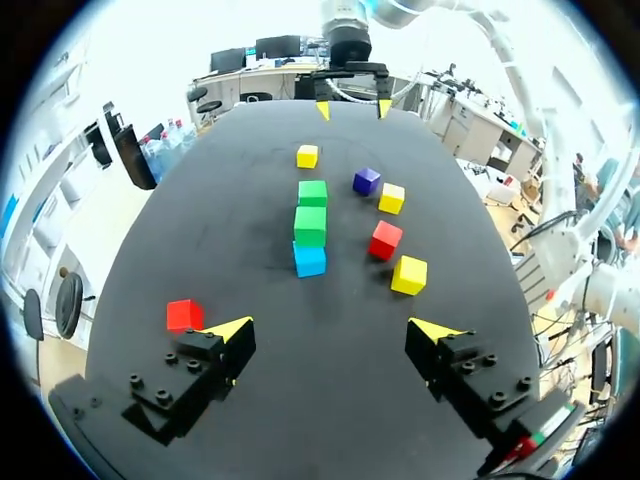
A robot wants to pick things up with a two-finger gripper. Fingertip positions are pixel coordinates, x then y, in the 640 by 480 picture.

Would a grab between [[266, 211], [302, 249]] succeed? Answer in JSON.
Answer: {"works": false, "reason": "finger_hits_object"}

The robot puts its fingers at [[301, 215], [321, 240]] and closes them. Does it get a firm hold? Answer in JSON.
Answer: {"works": false, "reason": "finger_hits_object"}

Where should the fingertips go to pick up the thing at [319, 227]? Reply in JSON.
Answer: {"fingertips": [[283, 244], [334, 243]]}

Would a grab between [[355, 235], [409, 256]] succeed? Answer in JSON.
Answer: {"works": true}

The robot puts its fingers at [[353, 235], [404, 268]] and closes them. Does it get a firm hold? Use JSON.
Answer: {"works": false, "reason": "blocked"}

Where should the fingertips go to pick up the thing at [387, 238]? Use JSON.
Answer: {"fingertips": [[364, 236], [401, 253]]}

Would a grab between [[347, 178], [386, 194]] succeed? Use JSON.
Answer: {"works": false, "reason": "blocked"}

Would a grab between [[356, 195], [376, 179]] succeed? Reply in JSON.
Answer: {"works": true}

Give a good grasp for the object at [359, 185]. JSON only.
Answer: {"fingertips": [[360, 198], [383, 182]]}

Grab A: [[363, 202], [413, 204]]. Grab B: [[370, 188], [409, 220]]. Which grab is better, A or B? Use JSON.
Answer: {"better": "A", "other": "blocked"}

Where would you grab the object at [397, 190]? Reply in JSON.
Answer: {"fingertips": [[372, 197], [406, 208]]}

